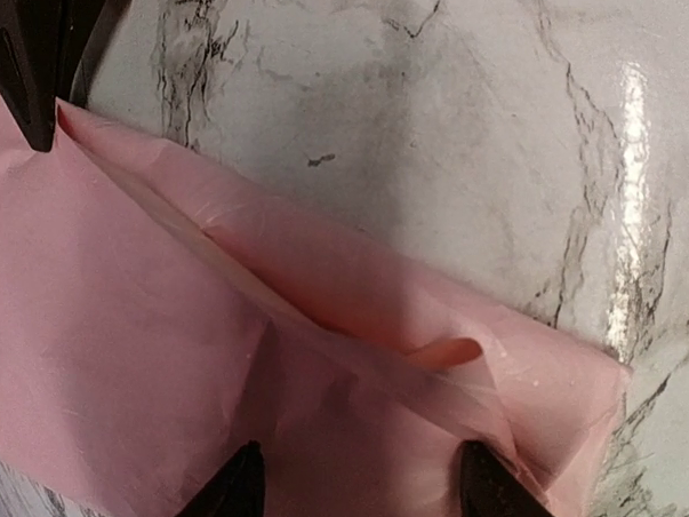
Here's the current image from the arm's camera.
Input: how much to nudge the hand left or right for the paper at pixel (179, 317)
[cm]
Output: That's 5.9 centimeters left.
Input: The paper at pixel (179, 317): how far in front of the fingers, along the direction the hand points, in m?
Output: That'd be 0.036 meters.
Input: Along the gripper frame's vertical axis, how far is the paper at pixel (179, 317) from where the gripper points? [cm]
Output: Move 2.2 centimeters up.
